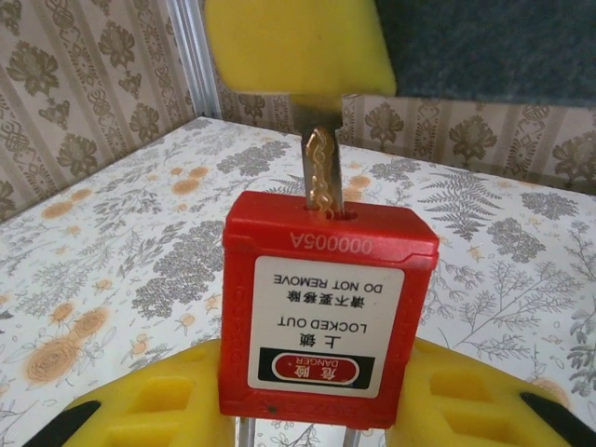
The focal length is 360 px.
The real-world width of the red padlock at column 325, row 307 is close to 1.4 inches.
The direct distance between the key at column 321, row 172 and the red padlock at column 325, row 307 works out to 1.0 inches.
